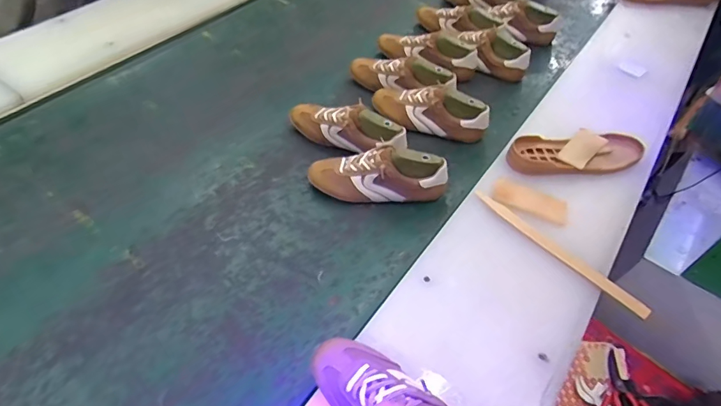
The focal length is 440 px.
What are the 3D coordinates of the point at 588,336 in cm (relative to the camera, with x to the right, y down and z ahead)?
(48.0, 28.1, 92.6)

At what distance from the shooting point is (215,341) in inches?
24.81

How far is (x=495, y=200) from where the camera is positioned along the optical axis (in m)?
0.76

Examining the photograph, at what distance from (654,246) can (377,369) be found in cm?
64.3

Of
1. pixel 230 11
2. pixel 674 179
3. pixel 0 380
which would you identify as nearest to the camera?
pixel 0 380

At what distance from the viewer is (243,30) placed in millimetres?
1204

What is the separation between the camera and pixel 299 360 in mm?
609

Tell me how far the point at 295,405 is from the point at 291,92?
74.3 cm

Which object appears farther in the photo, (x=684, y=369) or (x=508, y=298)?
(x=684, y=369)

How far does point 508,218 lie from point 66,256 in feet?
2.37

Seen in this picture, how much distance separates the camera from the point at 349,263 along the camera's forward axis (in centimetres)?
73.5

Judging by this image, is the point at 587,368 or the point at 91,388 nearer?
the point at 91,388

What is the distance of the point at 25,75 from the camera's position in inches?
37.54

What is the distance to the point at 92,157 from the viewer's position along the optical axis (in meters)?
0.85

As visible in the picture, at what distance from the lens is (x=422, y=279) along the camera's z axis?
65.4cm

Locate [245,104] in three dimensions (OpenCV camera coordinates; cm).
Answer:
(-27.9, -23.9, 106.8)

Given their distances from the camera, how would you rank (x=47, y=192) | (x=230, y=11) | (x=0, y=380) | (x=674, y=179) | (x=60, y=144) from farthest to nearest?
(x=230, y=11) → (x=674, y=179) → (x=60, y=144) → (x=47, y=192) → (x=0, y=380)

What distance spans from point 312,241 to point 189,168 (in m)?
0.30

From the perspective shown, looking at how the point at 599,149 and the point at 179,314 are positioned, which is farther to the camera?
the point at 599,149

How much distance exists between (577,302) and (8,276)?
859mm

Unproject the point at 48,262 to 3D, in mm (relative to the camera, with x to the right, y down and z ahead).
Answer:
(-495, 94, 699)

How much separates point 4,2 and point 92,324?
5.870 ft

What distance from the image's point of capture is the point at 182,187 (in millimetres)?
817
